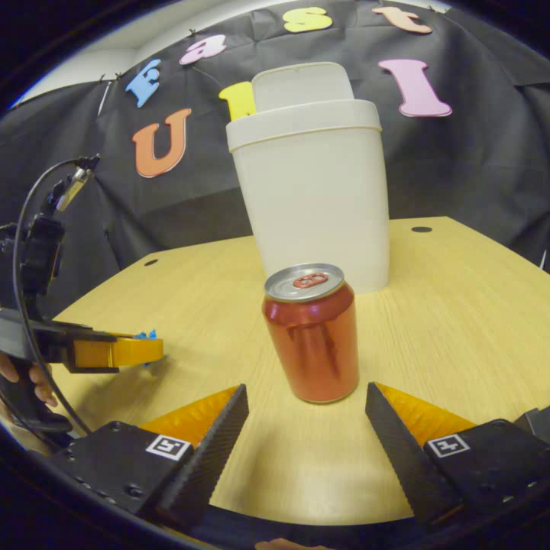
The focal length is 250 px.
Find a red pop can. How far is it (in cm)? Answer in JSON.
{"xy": [309, 299], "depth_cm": 14.7}
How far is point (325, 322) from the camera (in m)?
0.15
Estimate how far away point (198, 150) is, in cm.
66.3
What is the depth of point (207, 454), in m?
0.07
